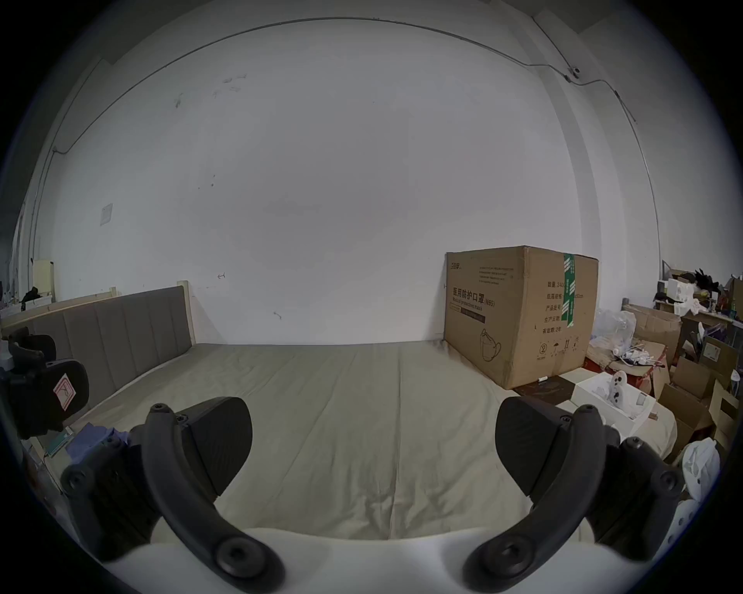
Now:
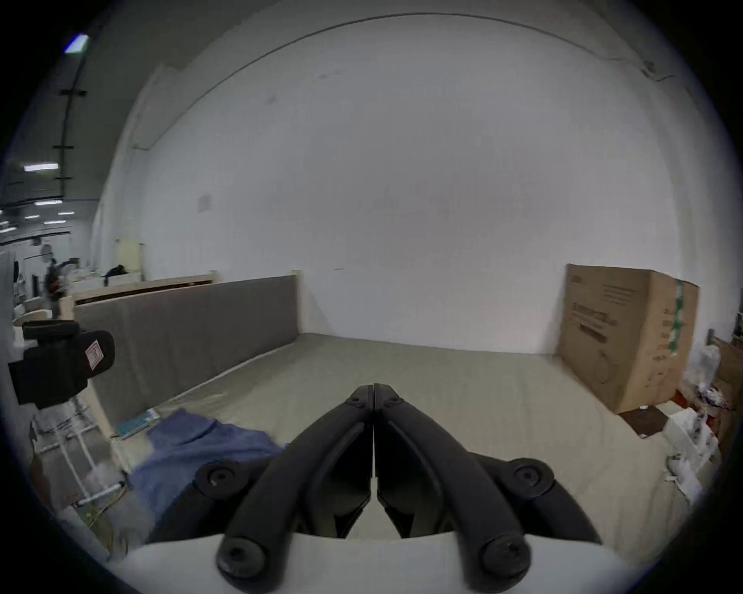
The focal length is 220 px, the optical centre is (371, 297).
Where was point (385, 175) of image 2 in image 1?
[264, 180]
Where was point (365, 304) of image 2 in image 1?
[248, 309]
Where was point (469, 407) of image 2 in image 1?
[340, 399]
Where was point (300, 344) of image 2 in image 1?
[191, 355]
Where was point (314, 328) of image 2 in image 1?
[206, 338]
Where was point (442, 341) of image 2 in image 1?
[325, 339]
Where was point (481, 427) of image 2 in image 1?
[349, 417]
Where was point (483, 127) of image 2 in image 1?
[364, 129]
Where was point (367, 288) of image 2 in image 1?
[248, 293]
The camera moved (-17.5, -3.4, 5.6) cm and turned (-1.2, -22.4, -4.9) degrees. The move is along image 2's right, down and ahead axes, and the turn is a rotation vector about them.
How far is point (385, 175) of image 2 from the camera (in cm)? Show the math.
In image 1: (264, 180)
Lens distortion: too large to triangulate
Depth by eye ≈ 104.3 cm
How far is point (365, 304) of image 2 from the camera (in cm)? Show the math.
In image 1: (248, 309)
Lens distortion: too large to triangulate
Depth by eye ≈ 118.6 cm
